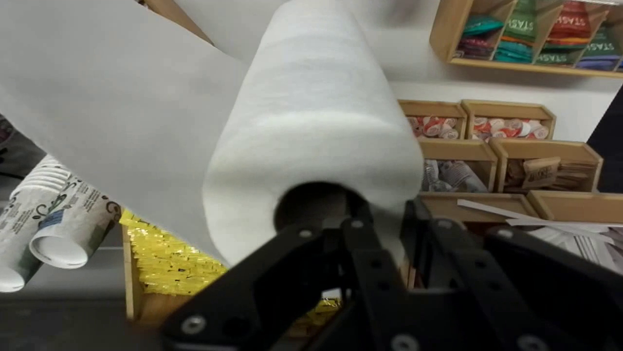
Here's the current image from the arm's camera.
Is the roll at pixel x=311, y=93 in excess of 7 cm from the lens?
Yes
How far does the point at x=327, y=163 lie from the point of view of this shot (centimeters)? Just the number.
14.0
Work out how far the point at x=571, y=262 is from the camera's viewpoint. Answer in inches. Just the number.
4.2
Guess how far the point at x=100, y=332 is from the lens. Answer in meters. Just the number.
0.699
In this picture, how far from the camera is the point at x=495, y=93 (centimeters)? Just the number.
66.6
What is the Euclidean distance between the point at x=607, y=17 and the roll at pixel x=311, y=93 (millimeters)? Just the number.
612
